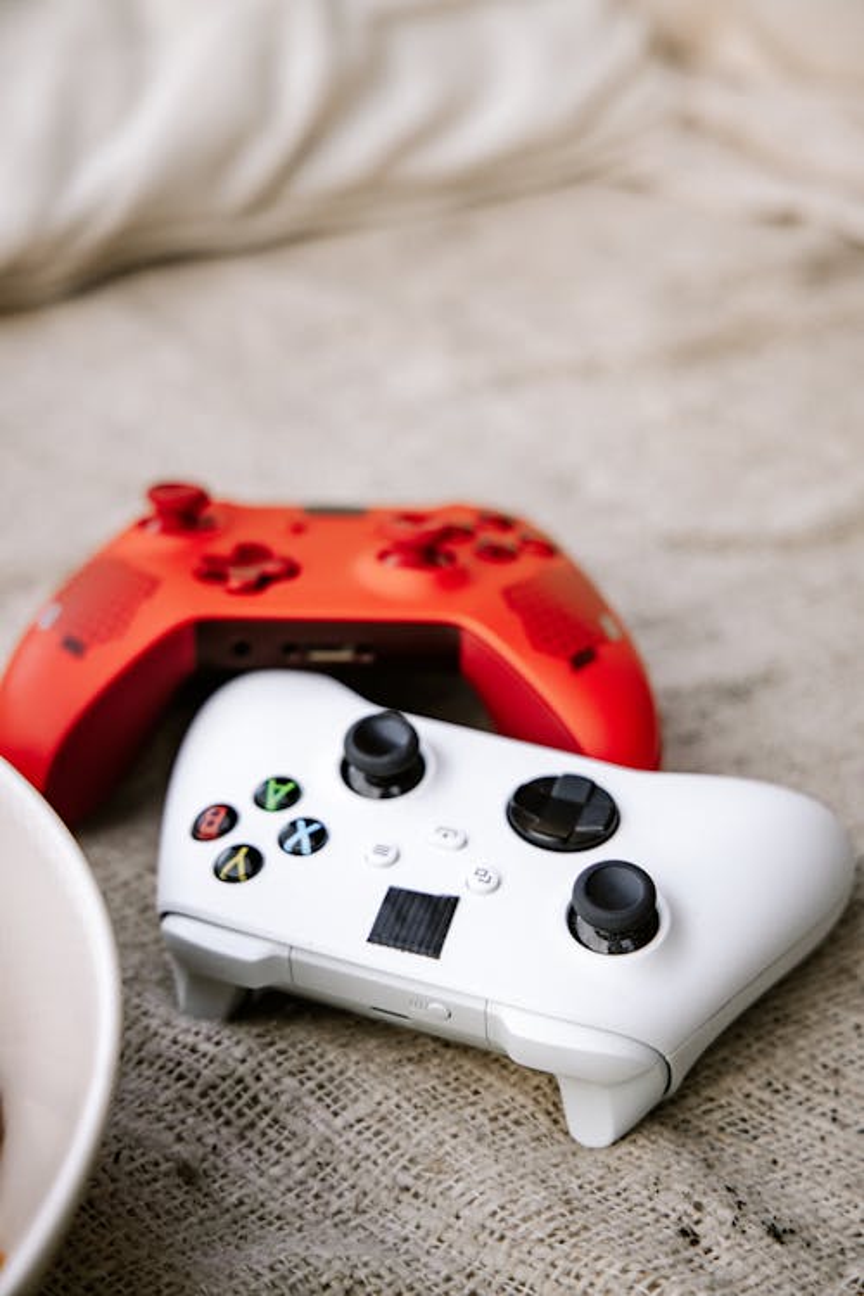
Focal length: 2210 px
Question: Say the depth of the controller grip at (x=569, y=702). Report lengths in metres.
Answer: 0.527 m.

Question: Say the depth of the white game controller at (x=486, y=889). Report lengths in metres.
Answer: 0.475 m.

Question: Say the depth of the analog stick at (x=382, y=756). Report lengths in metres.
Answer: 0.496 m.

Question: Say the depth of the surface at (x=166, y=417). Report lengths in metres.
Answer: 0.731 m.

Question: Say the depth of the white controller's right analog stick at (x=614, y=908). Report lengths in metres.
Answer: 0.458 m.

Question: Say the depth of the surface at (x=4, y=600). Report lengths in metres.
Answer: 0.637 m.

